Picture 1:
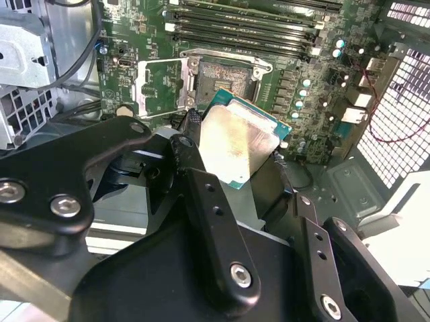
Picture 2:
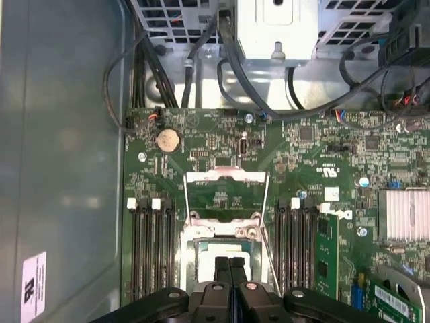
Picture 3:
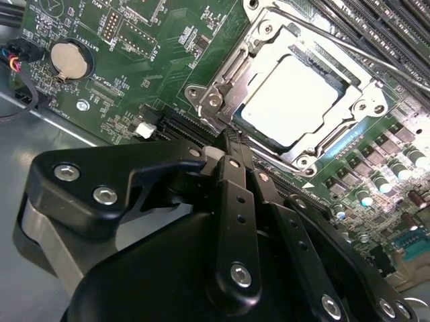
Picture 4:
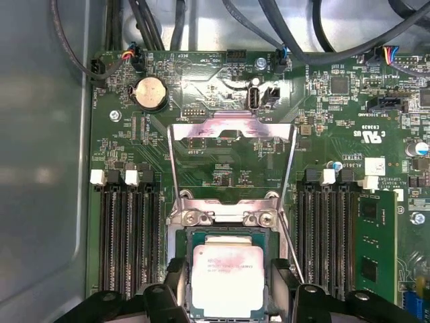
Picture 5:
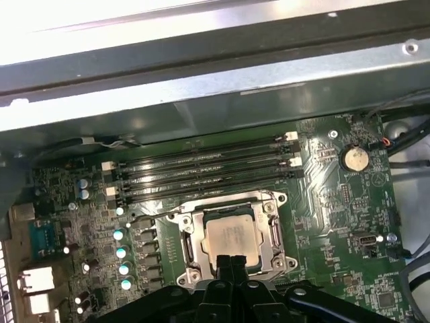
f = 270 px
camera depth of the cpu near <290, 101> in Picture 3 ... 14.7 cm.
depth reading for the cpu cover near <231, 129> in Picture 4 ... 17.1 cm.
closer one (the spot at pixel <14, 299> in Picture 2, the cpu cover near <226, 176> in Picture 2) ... The spot at pixel <14, 299> in Picture 2.
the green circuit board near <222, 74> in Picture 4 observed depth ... 17.4 cm.
